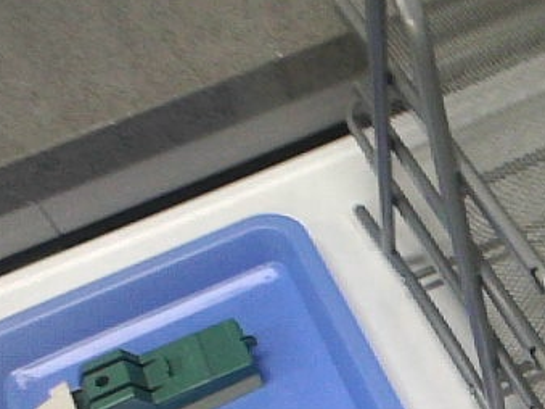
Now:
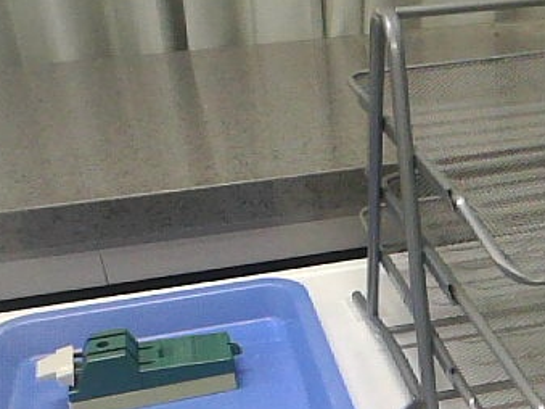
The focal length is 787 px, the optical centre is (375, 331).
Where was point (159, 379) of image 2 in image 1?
[177, 402]
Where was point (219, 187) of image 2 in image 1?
[163, 105]
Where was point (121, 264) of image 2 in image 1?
[69, 214]
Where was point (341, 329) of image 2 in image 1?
[353, 264]
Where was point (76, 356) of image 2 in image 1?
[75, 395]
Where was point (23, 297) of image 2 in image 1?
out of view
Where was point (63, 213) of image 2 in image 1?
out of view
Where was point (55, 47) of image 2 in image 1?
out of view
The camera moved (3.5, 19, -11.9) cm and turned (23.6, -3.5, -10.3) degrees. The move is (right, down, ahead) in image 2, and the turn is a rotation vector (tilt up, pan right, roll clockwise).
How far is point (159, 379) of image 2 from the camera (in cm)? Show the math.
Same point in image 1: (177, 402)
Lens distortion: small
Without the rotation = (177, 402) rotated by (-23.6, 3.5, 10.3) degrees = (165, 718)
Parallax in y = 718 − 379 = 339 px
Pixels from centre = 718 − 331 = 387 px
Depth = (focal length × move down − pixels from centre × move ahead) ÷ parallax = (787 × 19 − 387 × (-11.9)) ÷ 339 = (14953 − (-4605.3)) ÷ 339 = 19558.3 ÷ 339 = 57.7 cm
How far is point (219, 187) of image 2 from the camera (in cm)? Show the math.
Same point in image 1: (163, 105)
Lens distortion: small
Without the rotation = (163, 105) rotated by (-23.6, 3.5, 10.3) degrees = (234, 407)
Parallax in y = 407 − 187 = 220 px
Pixels from centre = 407 − 331 = 76 px
Depth = (focal length × move down − pixels from centre × move ahead) ÷ parallax = (787 × 19 − 76 × (-11.9)) ÷ 220 = (14953 − (-904.4)) ÷ 220 = 15857.4 ÷ 220 = 72.1 cm
